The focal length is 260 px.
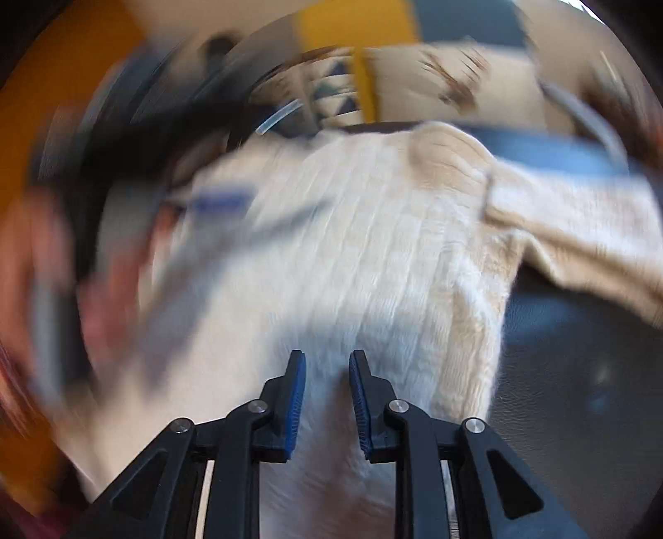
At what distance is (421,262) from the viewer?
14.1cm

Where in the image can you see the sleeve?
(580,232)

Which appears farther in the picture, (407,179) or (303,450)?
(407,179)

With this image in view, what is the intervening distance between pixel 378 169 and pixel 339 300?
0.13m

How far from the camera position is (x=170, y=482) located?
1.61 inches

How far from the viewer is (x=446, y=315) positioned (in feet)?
0.40

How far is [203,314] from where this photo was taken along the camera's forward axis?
0.15 m

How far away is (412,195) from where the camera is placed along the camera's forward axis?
0.17 metres

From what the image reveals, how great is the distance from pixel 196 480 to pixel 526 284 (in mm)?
189

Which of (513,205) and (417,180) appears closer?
(513,205)

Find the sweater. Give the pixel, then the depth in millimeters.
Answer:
(373,249), 155 millimeters

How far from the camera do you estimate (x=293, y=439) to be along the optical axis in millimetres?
68

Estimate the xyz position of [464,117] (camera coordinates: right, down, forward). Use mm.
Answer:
(356, -447, 478)

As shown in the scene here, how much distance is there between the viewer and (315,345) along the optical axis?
126 millimetres

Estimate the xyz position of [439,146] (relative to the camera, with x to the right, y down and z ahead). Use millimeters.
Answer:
(94, -120, 176)

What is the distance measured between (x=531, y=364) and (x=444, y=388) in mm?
56

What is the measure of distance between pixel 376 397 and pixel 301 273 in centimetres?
9.4

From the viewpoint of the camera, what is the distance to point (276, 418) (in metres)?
0.07
